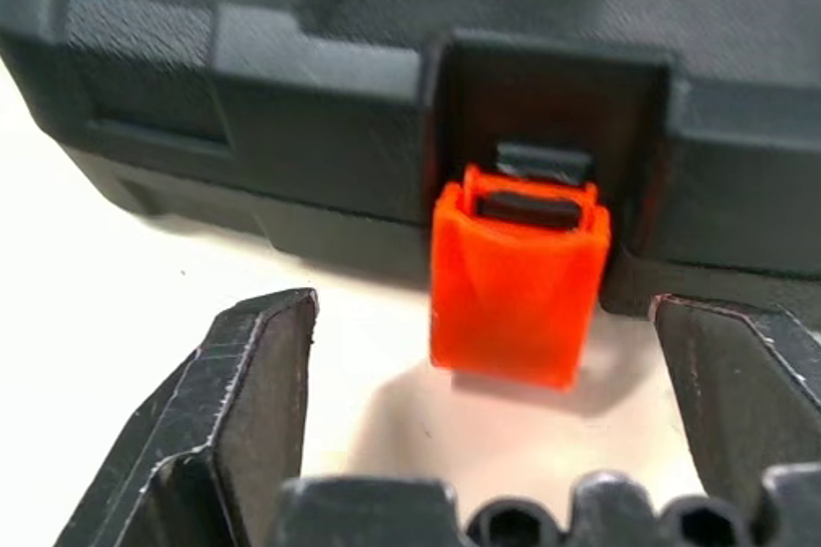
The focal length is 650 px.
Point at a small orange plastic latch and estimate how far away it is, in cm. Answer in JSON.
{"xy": [515, 281], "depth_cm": 10.0}
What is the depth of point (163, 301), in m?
0.144
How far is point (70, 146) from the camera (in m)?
0.126
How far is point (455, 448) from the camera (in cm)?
12.1
